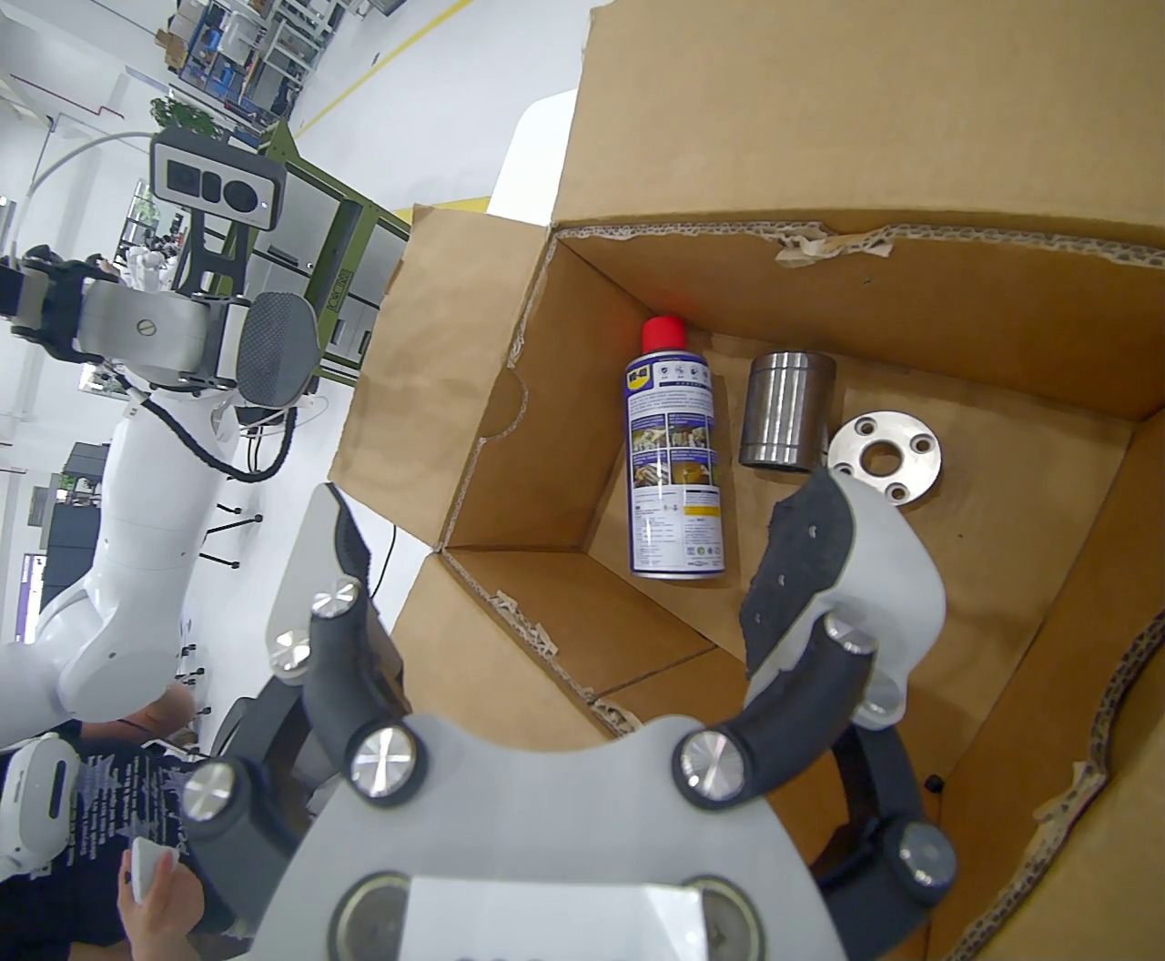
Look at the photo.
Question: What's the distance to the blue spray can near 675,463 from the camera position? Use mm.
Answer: 289

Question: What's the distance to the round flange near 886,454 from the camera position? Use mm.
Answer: 257

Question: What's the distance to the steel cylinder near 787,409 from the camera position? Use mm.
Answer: 263

